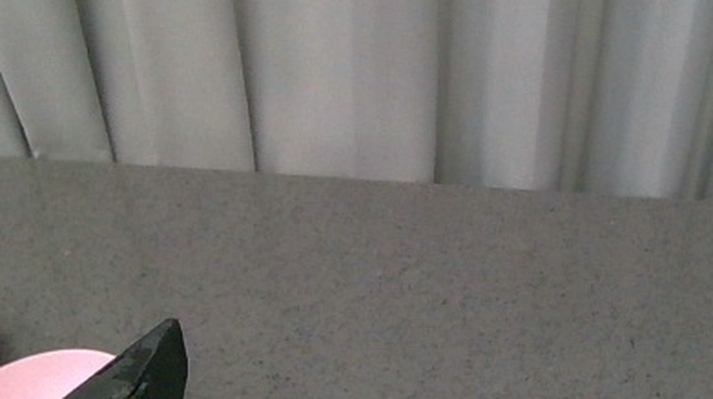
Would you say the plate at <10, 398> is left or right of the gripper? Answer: I'm going with left.
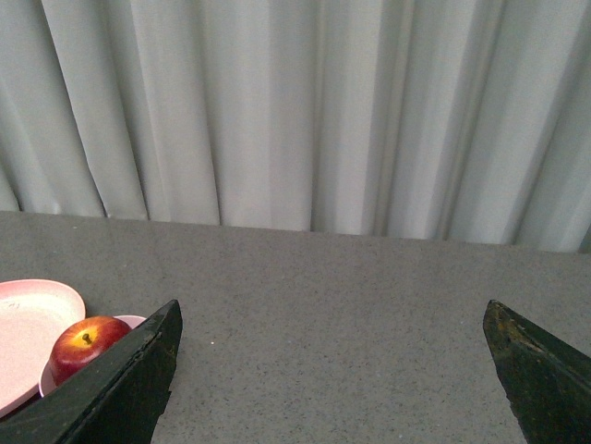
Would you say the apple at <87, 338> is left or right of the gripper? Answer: I'm going with left.
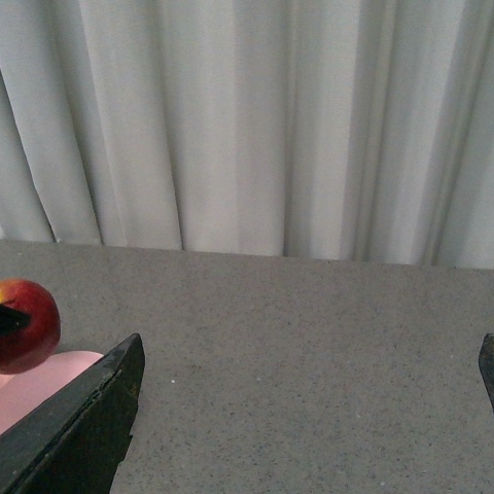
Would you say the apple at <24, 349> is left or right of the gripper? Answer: I'm going with left.
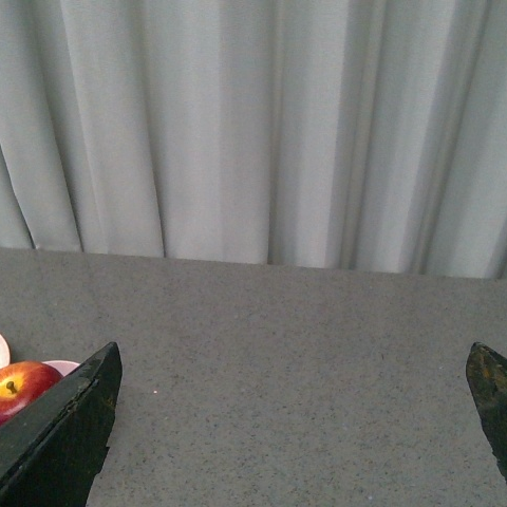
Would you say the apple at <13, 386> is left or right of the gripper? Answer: I'm going with left.
